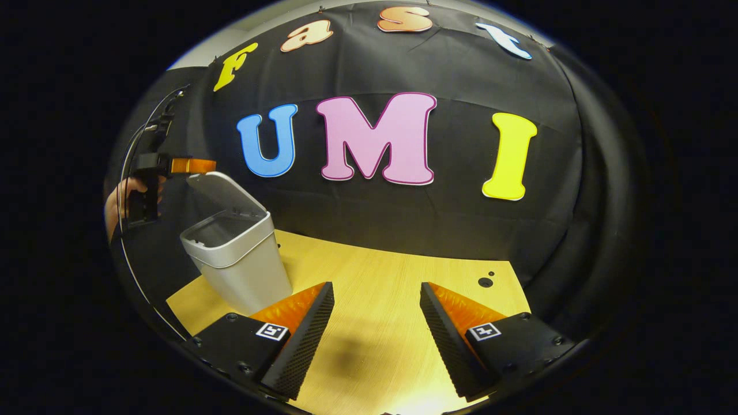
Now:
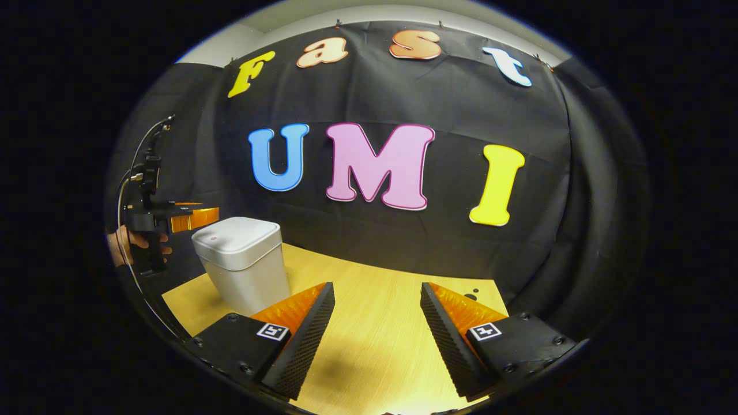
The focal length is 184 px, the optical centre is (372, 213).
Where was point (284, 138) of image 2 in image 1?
[272, 121]
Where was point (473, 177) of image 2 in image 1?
[483, 148]
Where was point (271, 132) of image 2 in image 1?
[259, 117]
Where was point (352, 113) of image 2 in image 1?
[343, 87]
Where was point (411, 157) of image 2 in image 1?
[412, 127]
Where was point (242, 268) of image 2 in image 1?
[230, 264]
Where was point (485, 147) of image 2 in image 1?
[494, 115]
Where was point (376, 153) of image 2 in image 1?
[372, 125]
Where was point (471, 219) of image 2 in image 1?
[484, 193]
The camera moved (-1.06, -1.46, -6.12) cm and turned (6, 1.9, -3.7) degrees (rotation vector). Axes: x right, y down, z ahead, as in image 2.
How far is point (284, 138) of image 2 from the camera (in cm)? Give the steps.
In image 1: (272, 121)
Lens distortion: too large to triangulate
Estimated depth ≈ 59.8 cm
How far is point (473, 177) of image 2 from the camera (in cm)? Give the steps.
In image 1: (483, 148)
Lens distortion: too large to triangulate
Estimated depth ≈ 49.7 cm
